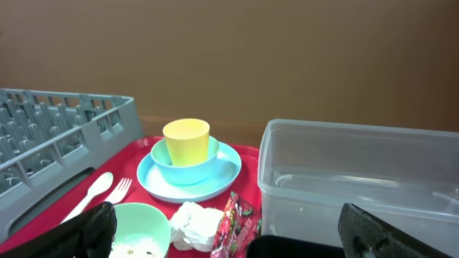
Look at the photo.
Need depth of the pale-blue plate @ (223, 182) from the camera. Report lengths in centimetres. 39.1 cm.
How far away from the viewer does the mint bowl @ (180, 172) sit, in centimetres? 36.6 cm.
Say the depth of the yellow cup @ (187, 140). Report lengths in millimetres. 355 mm.
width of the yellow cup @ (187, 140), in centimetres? 6.8 cm.
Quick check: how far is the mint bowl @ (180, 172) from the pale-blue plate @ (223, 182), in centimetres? 7.5 cm.
